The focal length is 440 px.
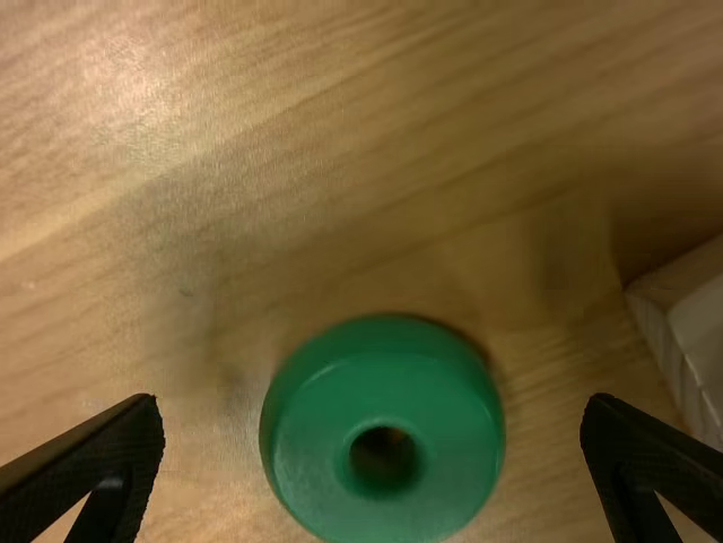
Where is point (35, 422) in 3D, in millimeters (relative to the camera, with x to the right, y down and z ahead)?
(-87, 40, 115)

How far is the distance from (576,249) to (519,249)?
14 mm

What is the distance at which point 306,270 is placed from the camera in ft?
0.35

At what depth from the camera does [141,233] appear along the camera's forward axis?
105mm

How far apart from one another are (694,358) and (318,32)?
107 millimetres

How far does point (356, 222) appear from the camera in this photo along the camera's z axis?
105 millimetres

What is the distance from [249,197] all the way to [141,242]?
2.8cm

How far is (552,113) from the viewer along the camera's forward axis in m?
0.10

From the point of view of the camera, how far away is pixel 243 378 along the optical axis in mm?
113

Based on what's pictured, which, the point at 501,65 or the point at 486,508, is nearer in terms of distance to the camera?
the point at 501,65

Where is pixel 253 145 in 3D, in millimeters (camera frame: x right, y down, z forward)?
(-26, -28, 101)

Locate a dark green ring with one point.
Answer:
(452, 395)

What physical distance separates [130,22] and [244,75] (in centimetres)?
2.7

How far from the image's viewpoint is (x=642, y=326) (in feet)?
0.35

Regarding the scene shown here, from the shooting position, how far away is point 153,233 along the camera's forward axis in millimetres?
105

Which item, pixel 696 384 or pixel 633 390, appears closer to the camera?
pixel 696 384

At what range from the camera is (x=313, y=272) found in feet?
0.35

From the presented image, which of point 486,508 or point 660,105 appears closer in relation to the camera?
point 660,105
